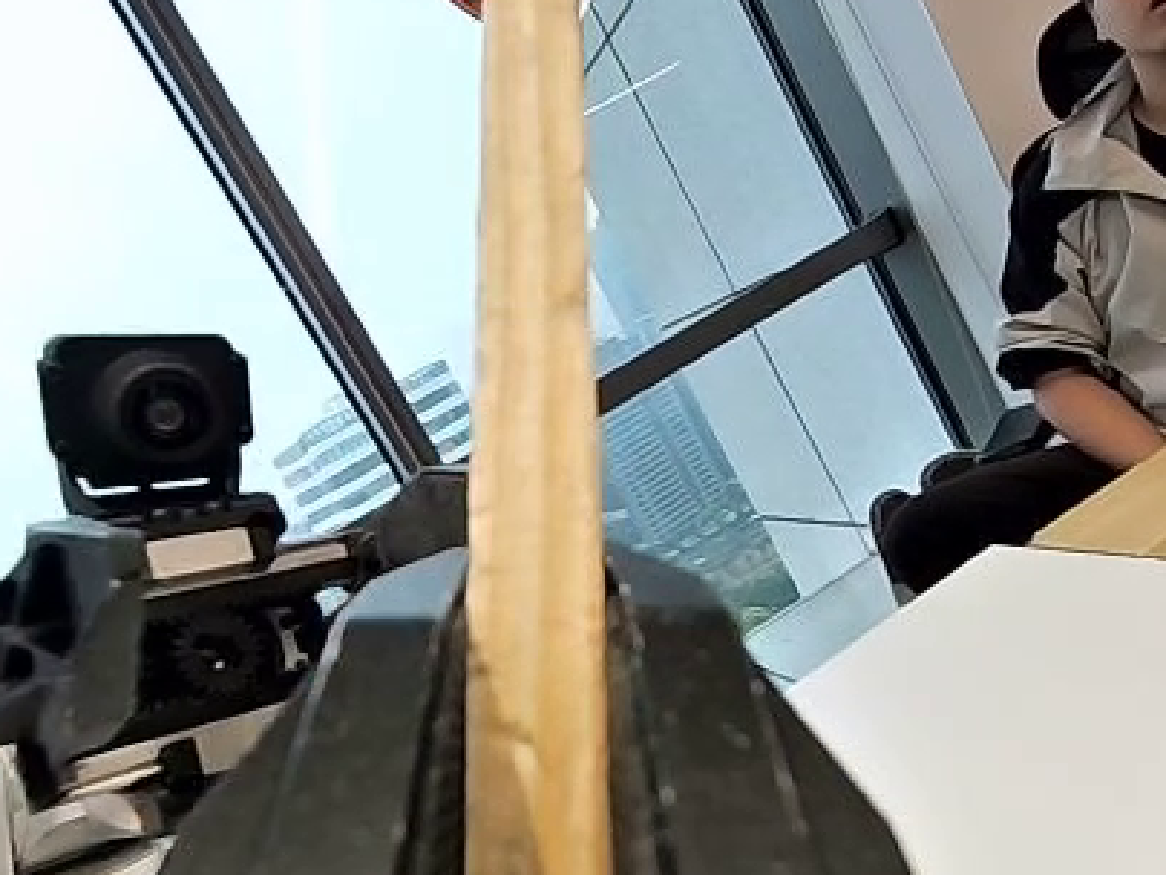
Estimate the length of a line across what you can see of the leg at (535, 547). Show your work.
Actual size ≈ 1.2 cm
Endpoints: (471, 549), (603, 545)
Apparent size = √((603 − 471)² + (549 − 545)²) = 132 px
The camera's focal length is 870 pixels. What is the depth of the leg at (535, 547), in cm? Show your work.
Depth = focal length × actual size / apparent size = 870 × 1.2 / 132 = 7.9 cm
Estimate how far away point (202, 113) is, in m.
1.479
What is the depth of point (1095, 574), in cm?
58.6
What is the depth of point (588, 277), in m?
0.092
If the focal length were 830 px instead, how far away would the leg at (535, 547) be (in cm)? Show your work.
Depth = focal length × actual size / apparent size = 830 × 1.2 / 132 = 7.5 cm
